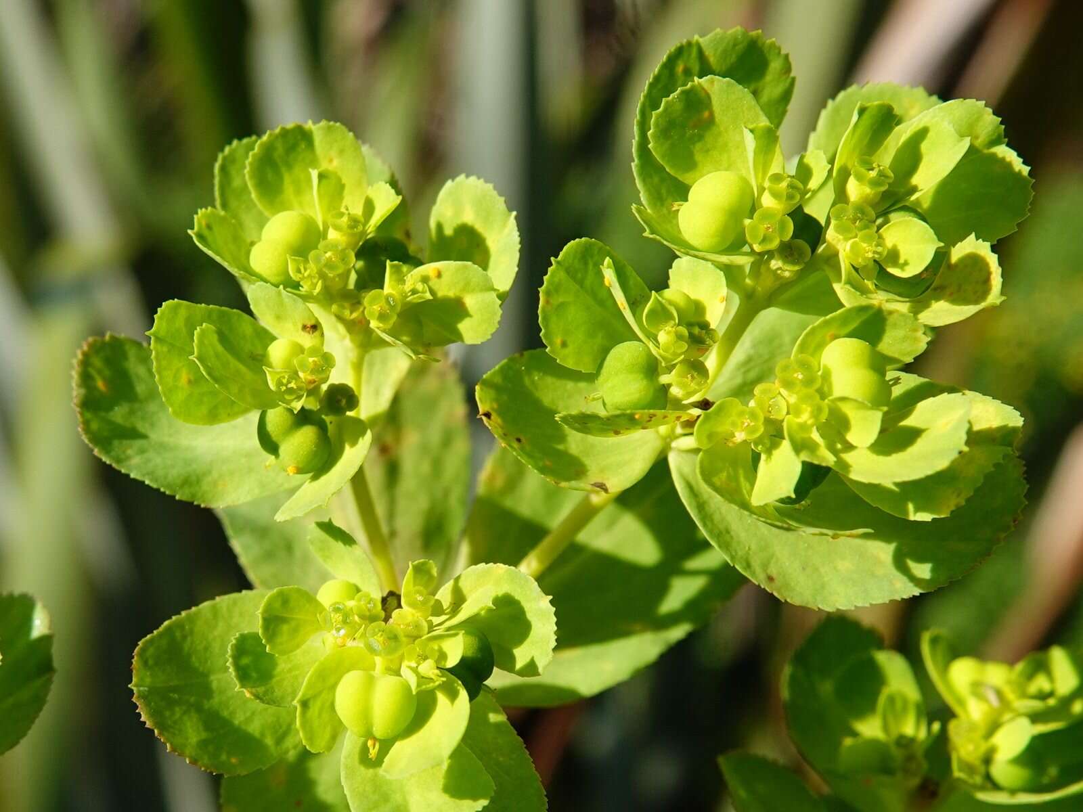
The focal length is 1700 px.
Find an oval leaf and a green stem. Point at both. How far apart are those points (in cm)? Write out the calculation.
Oval leaf: pixel (208, 691), depth ≈ 7.4 cm
Green stem: pixel (369, 506), depth ≈ 7.9 cm
Difference across the image ≈ 1.0 cm
Depth difference = 7.9 - 7.4 = 0.5 cm
Distance = √(difference across the image² + depth difference²) = √(1.0² + 0.5²) = 1.1 cm
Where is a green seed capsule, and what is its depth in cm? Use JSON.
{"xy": [375, 704], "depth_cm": 6.9}
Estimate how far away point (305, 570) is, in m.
0.09
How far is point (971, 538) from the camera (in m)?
0.07
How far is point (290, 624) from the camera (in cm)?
7.1
